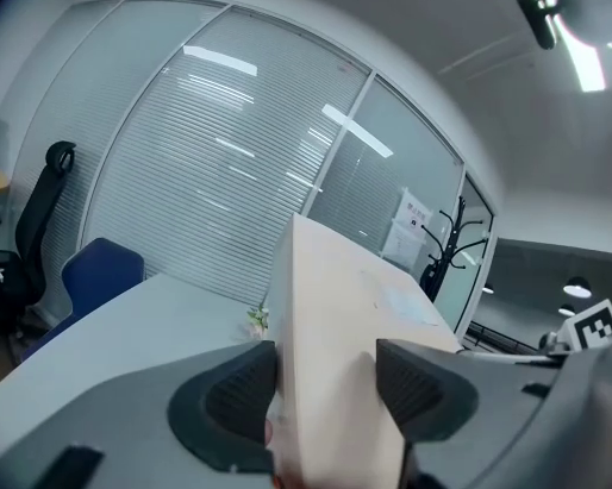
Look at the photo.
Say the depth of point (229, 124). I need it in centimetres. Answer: 74.6 cm
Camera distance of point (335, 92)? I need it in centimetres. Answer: 85.4 cm
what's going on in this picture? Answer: a gripper is around a pale, boxy object at a white table in an office with glass partitions, chairs and a coat rack.
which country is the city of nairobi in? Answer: nairobi is in kenya.
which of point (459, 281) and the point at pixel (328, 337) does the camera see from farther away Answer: point (459, 281)
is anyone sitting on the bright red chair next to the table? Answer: the chair's dark blue, not red, and it's empty
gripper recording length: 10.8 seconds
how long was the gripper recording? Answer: it was 10.8 seconds long.
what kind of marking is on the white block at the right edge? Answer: a black and white square marker pattern
